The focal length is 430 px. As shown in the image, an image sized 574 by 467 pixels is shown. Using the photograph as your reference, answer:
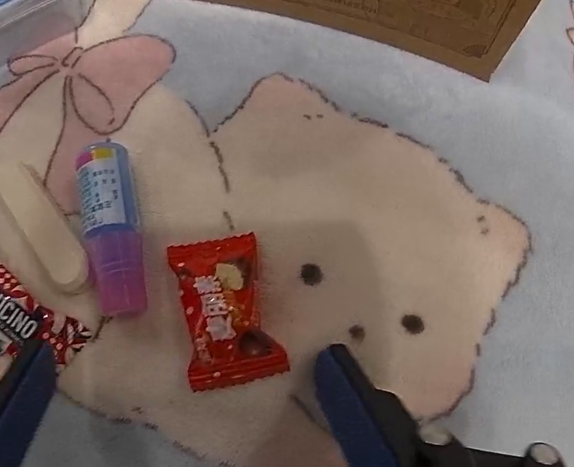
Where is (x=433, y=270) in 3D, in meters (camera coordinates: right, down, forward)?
(0.047, 0.011, 0.129)

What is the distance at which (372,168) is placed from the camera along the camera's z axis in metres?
0.138

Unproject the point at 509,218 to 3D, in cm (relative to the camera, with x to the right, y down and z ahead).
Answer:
(7.8, -0.6, 13.2)

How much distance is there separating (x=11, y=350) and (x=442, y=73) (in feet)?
0.589

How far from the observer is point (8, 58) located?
0.147 meters

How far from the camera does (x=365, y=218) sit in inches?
5.24

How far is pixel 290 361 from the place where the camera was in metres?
0.117

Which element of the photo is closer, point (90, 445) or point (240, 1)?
point (90, 445)

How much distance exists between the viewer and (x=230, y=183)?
5.36 inches

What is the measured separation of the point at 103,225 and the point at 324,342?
2.87 inches

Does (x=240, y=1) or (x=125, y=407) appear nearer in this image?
(x=125, y=407)

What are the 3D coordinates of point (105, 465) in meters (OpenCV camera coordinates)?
(-0.052, 0.072, 0.108)

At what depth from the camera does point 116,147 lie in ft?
0.407

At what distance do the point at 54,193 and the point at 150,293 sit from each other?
0.173 feet

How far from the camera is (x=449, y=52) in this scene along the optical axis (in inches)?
5.39

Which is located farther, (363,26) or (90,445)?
(363,26)

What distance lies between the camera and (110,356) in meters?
0.118

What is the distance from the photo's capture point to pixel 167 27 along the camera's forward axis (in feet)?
0.497

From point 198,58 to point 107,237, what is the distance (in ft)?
0.256

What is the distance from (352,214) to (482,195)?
4.7 centimetres

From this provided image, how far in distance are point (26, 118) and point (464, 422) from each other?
19.2 cm
